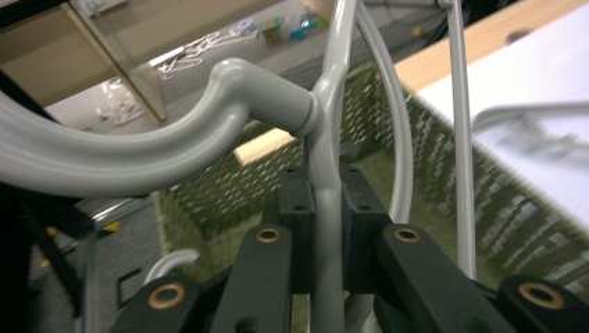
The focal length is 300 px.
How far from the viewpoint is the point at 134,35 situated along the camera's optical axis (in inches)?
53.84

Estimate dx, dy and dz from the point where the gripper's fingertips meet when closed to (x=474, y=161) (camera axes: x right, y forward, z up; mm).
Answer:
(131, 120, 11)

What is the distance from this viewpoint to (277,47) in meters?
1.871

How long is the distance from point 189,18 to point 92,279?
118.3 centimetres

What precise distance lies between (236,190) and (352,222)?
0.288m

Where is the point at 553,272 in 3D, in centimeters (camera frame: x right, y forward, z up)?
(18.2, 21.0, -7.5)

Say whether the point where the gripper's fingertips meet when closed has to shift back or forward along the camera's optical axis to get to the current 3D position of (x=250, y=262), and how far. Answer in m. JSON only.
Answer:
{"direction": "back", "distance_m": 0.051}

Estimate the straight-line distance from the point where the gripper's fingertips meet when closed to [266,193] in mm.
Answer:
272

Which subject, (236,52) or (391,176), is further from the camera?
(236,52)

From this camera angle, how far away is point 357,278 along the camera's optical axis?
82mm

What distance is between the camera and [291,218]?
0.078m

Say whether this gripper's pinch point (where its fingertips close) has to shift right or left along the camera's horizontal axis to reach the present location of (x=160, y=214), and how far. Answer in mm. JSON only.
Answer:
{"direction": "left", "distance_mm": 125}

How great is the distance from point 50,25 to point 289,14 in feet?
4.420

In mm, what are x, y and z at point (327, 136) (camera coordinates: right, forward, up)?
(10, 94, 9)

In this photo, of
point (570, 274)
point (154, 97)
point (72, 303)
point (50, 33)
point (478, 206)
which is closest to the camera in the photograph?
point (570, 274)

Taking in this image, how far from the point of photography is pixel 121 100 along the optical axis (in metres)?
1.842

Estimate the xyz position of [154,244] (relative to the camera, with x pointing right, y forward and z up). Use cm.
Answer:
(-55.6, 119.4, -31.2)

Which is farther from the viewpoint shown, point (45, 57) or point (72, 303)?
point (45, 57)

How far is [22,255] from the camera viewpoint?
1.075 metres

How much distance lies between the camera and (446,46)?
51.9 cm

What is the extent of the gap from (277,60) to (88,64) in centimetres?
95.0

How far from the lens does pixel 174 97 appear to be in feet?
5.855

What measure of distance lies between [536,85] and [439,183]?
245mm

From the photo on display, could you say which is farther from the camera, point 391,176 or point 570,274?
point 391,176

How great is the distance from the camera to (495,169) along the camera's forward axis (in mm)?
217

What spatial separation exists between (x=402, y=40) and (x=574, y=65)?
124.1 centimetres

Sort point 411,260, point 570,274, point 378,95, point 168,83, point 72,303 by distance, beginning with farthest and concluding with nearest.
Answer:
point 168,83
point 72,303
point 378,95
point 570,274
point 411,260
